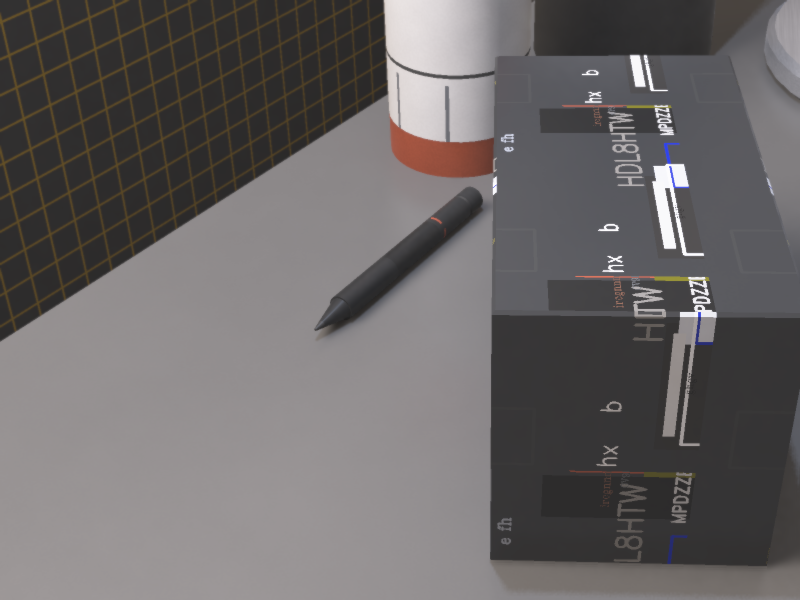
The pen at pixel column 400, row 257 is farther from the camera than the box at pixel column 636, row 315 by 14.7 centimetres.
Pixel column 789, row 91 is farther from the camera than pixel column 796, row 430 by 16.4 centimetres.
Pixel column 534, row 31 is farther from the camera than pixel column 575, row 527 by 24.3 centimetres.
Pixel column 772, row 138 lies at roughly 50.1 centimetres from the camera.
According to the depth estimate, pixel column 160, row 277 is 43.9 centimetres from the camera.
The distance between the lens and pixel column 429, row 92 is 46.7 centimetres.
